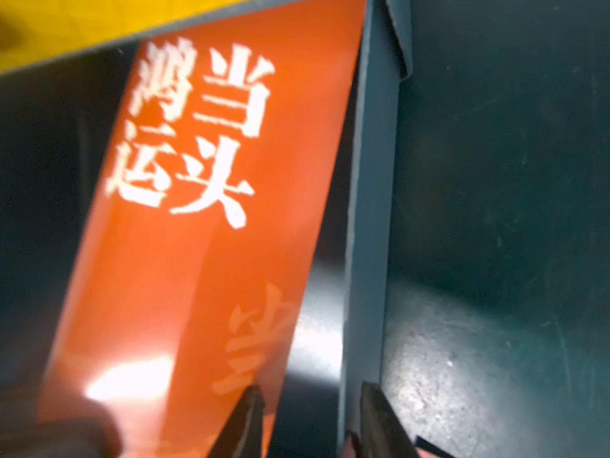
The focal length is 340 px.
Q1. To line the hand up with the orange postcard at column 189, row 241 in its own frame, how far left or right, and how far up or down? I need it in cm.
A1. Left 3.0 cm / up 4.3 cm.

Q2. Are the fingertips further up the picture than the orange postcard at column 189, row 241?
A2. No.

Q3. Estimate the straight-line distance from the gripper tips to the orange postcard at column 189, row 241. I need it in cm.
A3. Roughly 5.4 cm.

